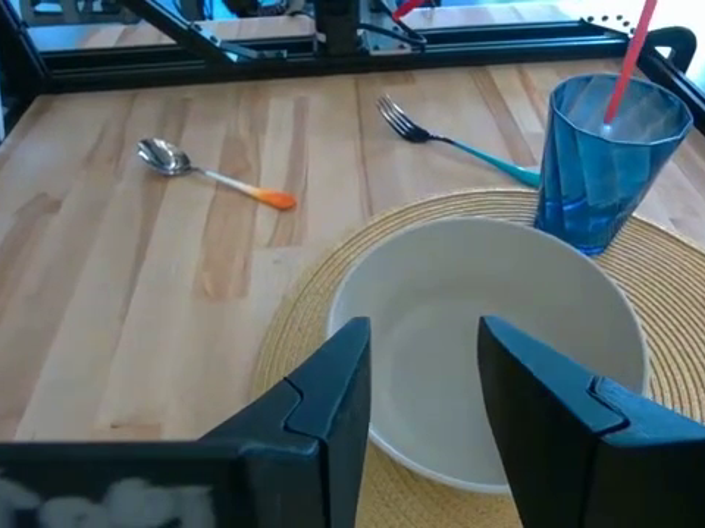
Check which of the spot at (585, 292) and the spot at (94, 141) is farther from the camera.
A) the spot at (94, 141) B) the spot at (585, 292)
A
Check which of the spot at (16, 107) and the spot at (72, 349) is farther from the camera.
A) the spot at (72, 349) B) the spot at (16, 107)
B
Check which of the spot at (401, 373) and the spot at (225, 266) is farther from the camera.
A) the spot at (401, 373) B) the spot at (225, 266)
B
